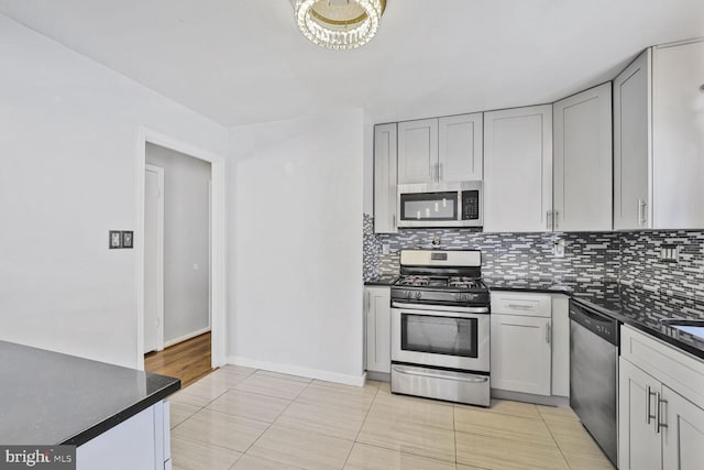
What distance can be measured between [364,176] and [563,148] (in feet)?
5.40

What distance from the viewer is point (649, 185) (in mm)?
1875

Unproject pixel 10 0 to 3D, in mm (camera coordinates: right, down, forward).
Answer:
(-1648, -1130, 1538)

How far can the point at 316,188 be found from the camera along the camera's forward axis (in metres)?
2.99

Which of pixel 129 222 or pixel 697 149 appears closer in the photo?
pixel 697 149

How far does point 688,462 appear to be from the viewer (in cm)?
131

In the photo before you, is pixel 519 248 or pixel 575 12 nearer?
pixel 575 12

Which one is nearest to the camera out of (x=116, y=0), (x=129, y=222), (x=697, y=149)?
(x=116, y=0)

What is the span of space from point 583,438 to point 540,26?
99.8 inches

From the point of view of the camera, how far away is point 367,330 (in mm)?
2906

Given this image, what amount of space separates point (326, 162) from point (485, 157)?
1.44 meters

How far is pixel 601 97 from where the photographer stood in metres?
2.32

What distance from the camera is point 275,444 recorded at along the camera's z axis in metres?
2.06

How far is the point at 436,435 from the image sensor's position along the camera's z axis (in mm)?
2146

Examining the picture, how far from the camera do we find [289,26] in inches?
67.1

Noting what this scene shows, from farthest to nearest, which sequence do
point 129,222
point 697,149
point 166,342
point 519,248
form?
point 166,342, point 519,248, point 129,222, point 697,149

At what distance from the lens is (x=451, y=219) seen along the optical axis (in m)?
2.94

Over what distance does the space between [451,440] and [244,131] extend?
3209 mm

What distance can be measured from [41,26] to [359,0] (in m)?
1.76

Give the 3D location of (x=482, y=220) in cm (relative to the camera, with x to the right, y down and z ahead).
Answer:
(117, -13, 286)

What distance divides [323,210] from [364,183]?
454mm

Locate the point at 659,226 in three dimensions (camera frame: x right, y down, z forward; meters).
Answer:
(1.78, -0.05, 1.84)

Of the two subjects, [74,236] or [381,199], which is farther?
[381,199]
